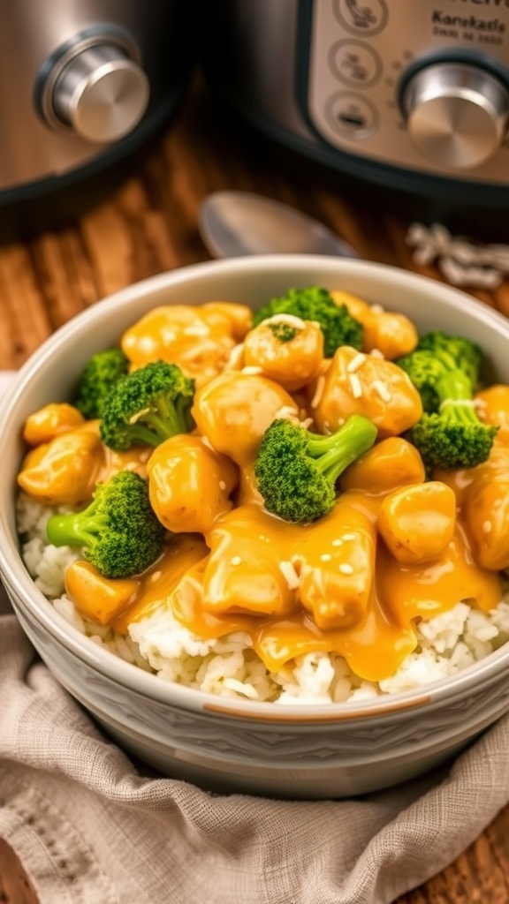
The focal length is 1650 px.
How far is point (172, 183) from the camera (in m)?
0.727
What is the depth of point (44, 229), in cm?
69.5
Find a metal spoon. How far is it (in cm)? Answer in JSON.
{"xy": [263, 228], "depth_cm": 69.1}
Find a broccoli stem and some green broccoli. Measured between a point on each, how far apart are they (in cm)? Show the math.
Broccoli stem: pixel (341, 446), depth ~ 50.2 cm
Green broccoli: pixel (448, 402), depth ~ 53.6 cm
Offset in the image plane ~ 3.9 cm
Depth offset = 53.6 - 50.2 = 3.4 cm
Distance = sqrt(offset in the image plane**2 + depth offset**2) = sqrt(3.9**2 + 3.4**2) = 5.2 cm
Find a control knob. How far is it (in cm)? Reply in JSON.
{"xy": [99, 93], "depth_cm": 60.8}
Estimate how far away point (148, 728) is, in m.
0.493
